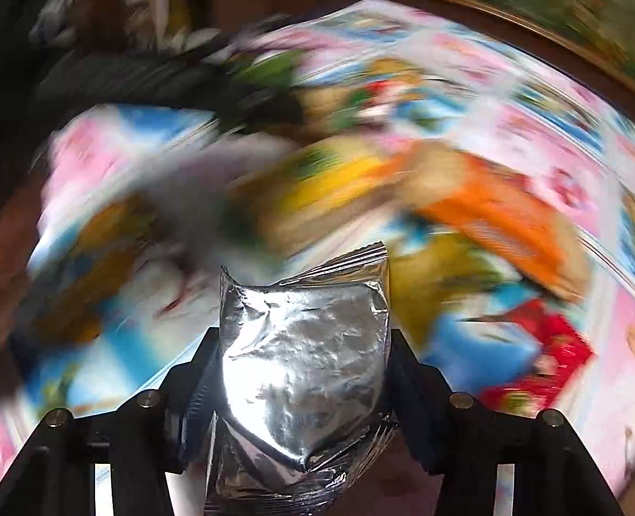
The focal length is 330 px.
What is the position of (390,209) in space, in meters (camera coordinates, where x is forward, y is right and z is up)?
(0.176, 0.040, 0.026)

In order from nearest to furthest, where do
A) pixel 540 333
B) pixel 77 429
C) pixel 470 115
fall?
pixel 77 429
pixel 540 333
pixel 470 115

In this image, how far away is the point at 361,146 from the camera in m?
0.176

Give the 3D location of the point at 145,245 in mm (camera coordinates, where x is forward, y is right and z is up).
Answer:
(159, -91, 6)

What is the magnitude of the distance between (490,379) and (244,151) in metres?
0.191

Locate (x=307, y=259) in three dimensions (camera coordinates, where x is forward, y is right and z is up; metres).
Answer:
(0.156, -0.005, -0.001)

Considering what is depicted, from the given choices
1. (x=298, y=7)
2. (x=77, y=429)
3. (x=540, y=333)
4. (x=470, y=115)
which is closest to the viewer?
(x=77, y=429)

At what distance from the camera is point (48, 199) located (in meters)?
0.182

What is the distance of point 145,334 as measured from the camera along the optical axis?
0.428ft

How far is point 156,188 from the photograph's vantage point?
18.5cm

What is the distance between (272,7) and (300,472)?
5.011 feet

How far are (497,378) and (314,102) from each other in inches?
6.78

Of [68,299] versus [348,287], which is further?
[68,299]

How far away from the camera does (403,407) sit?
87mm

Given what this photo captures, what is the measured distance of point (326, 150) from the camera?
0.563ft

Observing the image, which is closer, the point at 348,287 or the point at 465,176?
the point at 348,287

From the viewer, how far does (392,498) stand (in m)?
0.096

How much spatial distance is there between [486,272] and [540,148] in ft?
0.582

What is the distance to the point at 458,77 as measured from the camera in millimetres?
292

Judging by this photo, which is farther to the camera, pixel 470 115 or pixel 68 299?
pixel 470 115

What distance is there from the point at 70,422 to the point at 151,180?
0.166 meters

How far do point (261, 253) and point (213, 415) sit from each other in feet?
0.276

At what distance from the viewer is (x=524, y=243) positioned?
12.4cm
